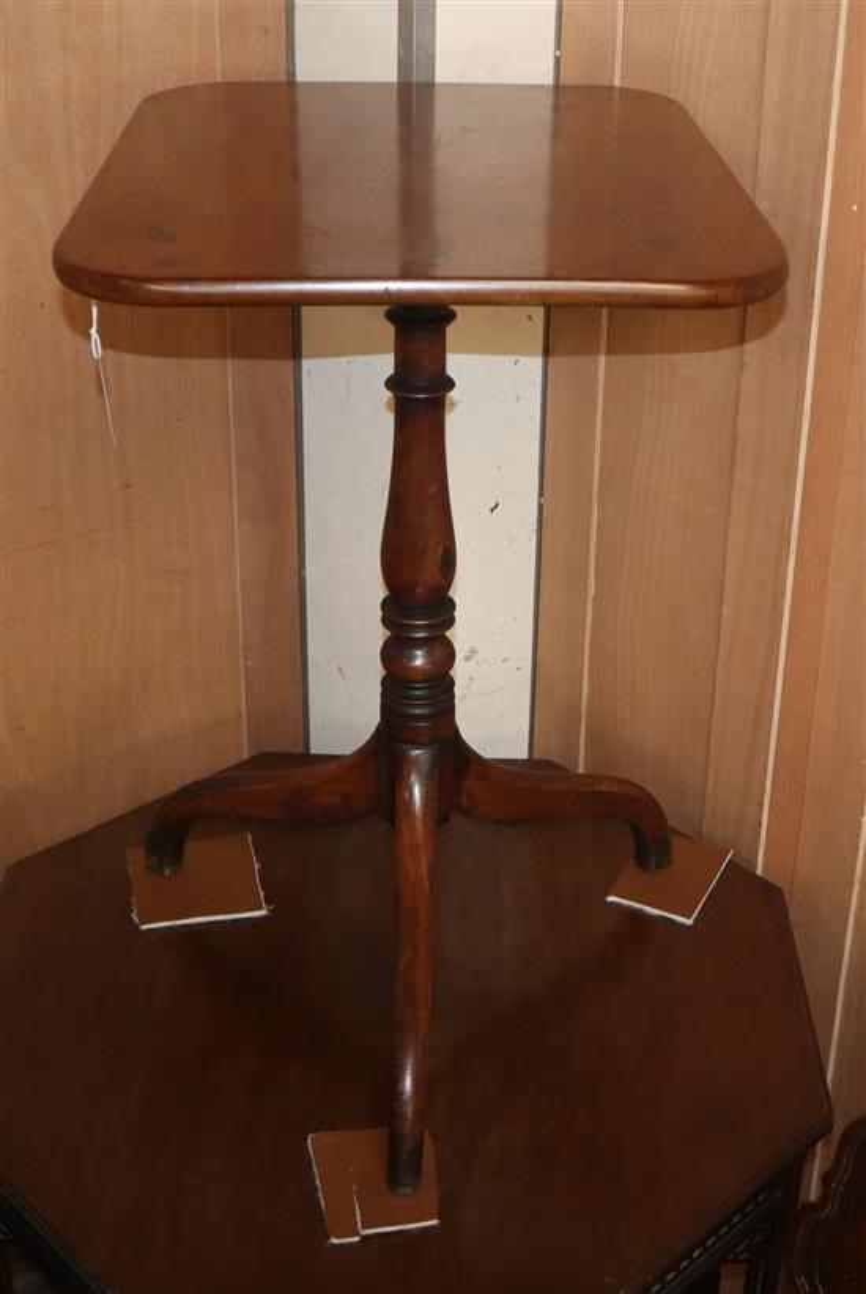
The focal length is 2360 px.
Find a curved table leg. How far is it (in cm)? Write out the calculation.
Location: (413, 957)
Opposite edges: (407, 1194), (419, 746)
Span in the image = sqrt((419 - 407)^2 + (1194 - 746)^2) = 448 px
Real span ≈ 32.5 cm
Distance = focal length * real span / span in the image = 2360 * 32.5 / 448 = 171.2 cm
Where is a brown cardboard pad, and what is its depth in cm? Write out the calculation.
Location: (199, 883)
Opposite edges: (133, 898), (257, 871)
Span in the image = sqrt((257 - 133)^2 + (898 - 871)^2) = 127 px
Real span ≈ 10.8 cm
Distance = focal length * real span / span in the image = 2360 * 10.8 / 127 = 200.7 cm
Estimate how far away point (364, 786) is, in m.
1.890
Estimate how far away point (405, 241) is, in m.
1.493
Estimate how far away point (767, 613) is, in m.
1.987
